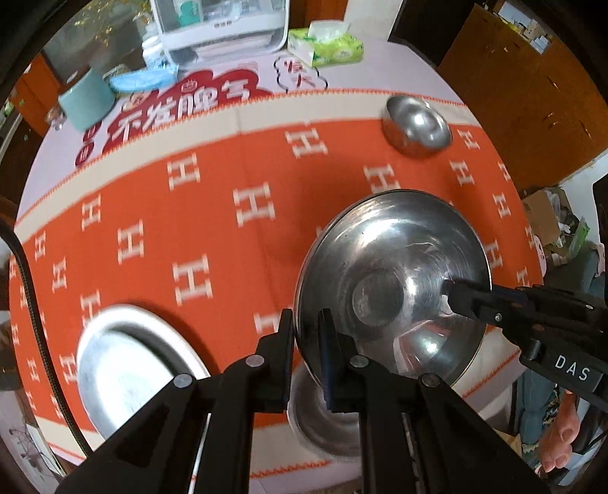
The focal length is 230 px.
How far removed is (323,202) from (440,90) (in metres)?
0.462

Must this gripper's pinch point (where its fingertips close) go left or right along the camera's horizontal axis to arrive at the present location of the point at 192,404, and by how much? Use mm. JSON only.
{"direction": "left", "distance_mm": 35}

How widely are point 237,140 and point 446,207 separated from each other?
0.924ft

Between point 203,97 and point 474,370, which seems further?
point 203,97

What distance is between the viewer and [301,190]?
0.913 feet

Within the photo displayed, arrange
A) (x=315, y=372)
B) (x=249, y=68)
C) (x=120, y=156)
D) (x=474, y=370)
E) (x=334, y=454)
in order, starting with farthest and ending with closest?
(x=249, y=68) → (x=120, y=156) → (x=474, y=370) → (x=334, y=454) → (x=315, y=372)

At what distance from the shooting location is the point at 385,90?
0.348 meters

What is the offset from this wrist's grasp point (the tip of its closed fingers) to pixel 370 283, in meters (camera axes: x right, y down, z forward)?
(0.044, -0.018, 0.016)

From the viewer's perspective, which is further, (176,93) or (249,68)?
(249,68)

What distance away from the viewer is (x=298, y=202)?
0.274 metres

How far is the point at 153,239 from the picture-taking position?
0.813 ft

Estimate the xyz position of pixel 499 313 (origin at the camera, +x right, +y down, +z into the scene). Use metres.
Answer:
(0.109, 0.031, 0.093)

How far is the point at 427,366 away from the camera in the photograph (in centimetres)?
12.3

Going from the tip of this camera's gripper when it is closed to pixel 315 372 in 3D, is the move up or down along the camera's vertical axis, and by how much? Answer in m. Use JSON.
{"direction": "down", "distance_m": 0.022}

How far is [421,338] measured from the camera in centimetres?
13.4

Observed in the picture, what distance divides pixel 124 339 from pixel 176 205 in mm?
175

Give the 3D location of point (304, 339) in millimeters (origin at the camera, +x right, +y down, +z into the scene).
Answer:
(1, 40, 110)

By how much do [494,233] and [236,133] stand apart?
0.441 metres

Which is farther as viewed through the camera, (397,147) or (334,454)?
(397,147)

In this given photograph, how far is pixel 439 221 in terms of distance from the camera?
122mm

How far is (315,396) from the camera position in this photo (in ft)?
0.621

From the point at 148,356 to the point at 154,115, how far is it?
0.384 m

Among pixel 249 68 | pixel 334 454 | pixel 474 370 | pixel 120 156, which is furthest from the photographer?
pixel 249 68

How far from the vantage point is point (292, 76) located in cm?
33.6

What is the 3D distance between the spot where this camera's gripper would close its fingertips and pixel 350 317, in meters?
0.031

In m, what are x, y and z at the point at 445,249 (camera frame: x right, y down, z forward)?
(0.090, -0.005, 0.127)

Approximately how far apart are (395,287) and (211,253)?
197 millimetres
